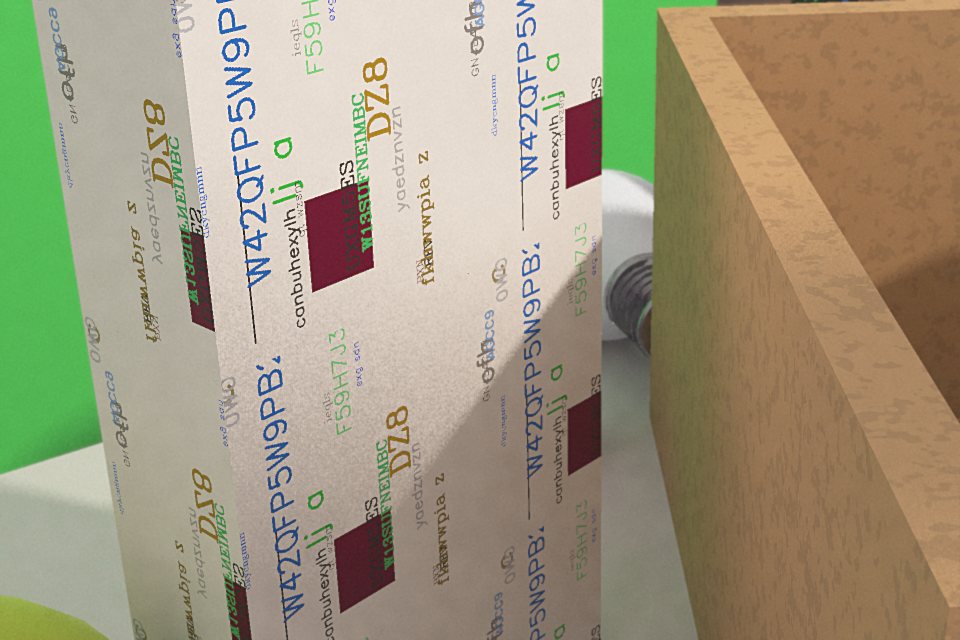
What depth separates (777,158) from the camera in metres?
0.266

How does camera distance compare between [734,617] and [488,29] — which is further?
[734,617]

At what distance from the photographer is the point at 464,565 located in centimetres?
28.1

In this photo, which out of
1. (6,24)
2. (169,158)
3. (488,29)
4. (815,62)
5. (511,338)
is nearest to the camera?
(169,158)

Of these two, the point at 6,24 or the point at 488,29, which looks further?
the point at 6,24

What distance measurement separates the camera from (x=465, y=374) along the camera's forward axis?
0.873 ft

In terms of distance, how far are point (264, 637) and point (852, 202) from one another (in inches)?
8.40

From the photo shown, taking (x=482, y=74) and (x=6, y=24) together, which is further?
(x=6, y=24)

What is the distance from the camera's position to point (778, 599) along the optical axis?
0.761 ft

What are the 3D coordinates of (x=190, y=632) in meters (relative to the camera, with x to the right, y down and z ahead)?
(-0.051, 0.055, 0.259)

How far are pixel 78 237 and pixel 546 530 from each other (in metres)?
0.114

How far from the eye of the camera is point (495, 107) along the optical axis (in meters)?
0.253

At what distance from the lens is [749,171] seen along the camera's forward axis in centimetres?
26.0

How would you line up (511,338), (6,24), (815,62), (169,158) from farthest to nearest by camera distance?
(6,24) > (815,62) > (511,338) > (169,158)

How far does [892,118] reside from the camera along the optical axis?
1.242ft

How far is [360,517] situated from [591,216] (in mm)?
74

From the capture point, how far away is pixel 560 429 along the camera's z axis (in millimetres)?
293

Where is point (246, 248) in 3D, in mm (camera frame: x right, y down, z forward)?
(-35, -11, 220)

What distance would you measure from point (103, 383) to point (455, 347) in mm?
62

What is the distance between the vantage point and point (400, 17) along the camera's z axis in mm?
231

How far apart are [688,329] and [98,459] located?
18.0cm

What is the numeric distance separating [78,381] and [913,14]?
479 mm

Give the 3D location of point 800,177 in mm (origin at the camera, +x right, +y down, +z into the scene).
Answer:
(56, -25, 256)
